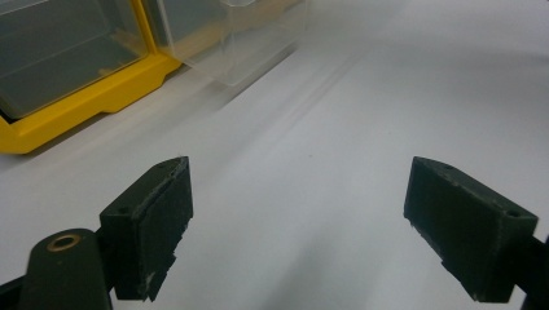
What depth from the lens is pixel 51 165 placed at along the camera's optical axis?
8.21 inches

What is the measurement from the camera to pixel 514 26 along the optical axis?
0.362m

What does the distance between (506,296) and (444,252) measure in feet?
0.053

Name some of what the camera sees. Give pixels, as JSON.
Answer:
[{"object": "clear drawer", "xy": [253, 39]}]

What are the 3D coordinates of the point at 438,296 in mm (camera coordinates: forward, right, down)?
(158, 93, 80)

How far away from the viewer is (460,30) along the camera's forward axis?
35.3 cm

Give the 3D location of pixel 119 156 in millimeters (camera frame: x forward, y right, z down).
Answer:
(215, -119, 1)

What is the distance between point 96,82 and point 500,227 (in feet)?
0.887

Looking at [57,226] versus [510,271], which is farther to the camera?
[57,226]

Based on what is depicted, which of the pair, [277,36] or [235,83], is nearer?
[235,83]

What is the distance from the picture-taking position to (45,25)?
0.627ft

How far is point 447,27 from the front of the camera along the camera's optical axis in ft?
1.168

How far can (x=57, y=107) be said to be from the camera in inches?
8.27

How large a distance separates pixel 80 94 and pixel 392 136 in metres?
0.254

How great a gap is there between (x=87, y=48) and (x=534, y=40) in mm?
480

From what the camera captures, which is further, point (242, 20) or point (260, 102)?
point (260, 102)

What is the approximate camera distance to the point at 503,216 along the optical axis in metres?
0.065

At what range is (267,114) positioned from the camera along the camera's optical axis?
24.8cm
